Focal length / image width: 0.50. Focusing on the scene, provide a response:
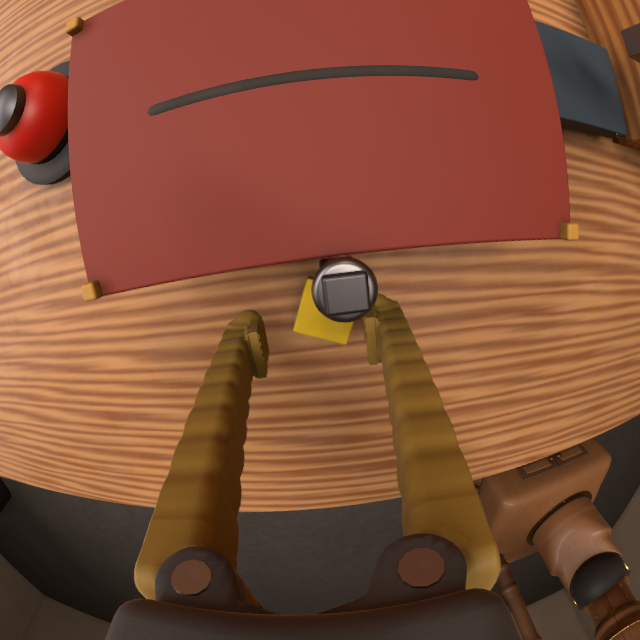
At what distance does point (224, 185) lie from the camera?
13.6 centimetres

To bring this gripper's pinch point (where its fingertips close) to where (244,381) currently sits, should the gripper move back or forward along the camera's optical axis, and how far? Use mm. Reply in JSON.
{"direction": "back", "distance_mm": 67}

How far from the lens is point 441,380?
0.324 metres

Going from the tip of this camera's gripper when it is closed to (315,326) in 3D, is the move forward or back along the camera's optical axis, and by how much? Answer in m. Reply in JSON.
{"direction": "forward", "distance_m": 0.049}

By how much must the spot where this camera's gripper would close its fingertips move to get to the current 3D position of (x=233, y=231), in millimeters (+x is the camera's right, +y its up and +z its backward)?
(-36, 49, 91)

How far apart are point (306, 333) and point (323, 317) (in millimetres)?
21

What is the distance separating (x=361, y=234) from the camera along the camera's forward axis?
14.5 centimetres

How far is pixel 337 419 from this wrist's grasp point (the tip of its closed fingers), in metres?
0.144

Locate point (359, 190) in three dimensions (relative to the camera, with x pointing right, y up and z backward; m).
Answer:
(0.018, 0.059, -0.138)

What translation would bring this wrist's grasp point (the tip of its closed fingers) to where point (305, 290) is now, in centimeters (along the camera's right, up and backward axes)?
(-0.8, 3.2, -3.9)

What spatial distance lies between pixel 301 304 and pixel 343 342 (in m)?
0.051

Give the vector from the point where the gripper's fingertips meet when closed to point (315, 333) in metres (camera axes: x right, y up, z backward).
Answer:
(0.000, -0.004, -0.051)

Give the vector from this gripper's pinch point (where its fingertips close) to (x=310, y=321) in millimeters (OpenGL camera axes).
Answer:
(-4, 6, -47)

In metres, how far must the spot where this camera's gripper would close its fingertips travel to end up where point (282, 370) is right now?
0.098

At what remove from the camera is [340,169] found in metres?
0.135

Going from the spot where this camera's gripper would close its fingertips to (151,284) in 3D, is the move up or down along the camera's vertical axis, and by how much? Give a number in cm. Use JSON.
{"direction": "up", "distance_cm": 2.6}

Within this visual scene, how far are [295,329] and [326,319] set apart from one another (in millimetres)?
29

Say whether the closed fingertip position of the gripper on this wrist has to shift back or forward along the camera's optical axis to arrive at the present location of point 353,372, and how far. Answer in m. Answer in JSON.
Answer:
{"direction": "forward", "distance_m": 0.084}

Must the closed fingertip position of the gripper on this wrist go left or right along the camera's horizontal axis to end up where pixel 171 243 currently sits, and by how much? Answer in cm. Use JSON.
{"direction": "left", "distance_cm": 6.9}

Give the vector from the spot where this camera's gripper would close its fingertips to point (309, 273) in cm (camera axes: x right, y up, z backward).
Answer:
(-0.5, 4.9, -5.2)
